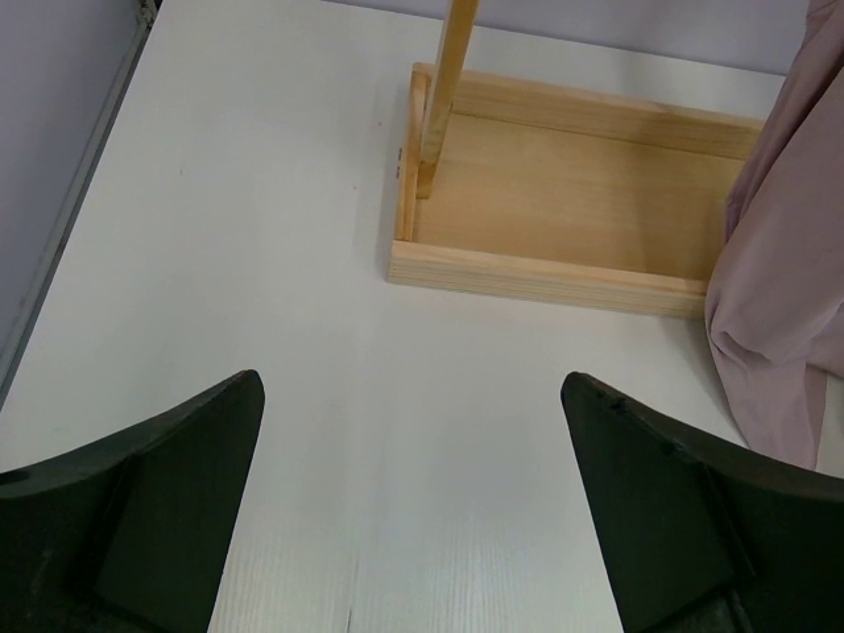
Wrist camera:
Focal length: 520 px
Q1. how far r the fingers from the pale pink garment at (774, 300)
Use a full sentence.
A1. From the fingertips, the distance to the pale pink garment at (774, 300) comes to 0.372 m.

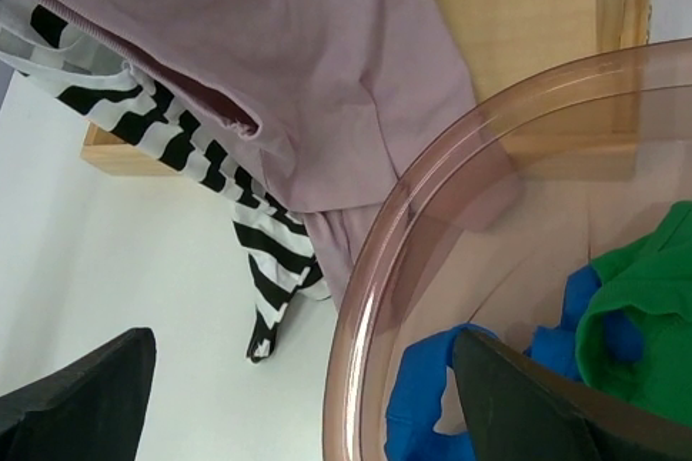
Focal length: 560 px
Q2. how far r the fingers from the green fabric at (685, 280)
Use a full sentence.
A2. From the fingertips, the distance to the green fabric at (685, 280) comes to 0.265 m.

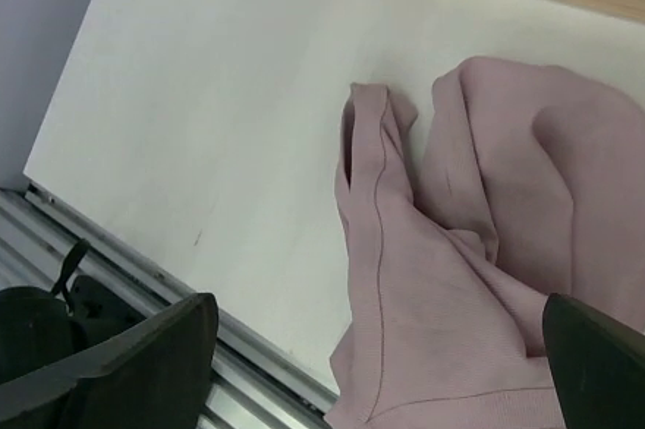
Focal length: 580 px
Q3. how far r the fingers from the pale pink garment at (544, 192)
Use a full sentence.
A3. From the fingertips, the distance to the pale pink garment at (544, 192) comes to 0.237 m.

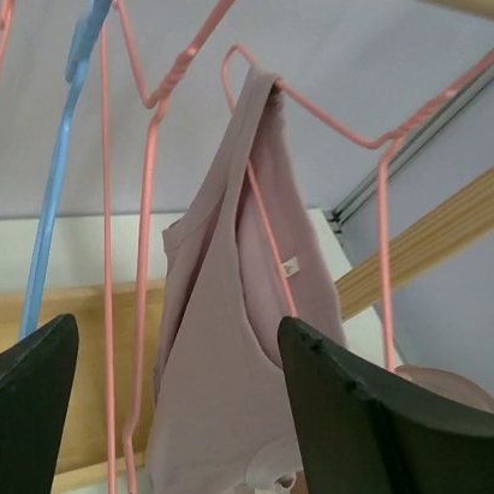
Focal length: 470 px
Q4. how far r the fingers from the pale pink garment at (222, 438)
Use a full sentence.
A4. From the fingertips, the distance to the pale pink garment at (222, 438) comes to 0.286 m.

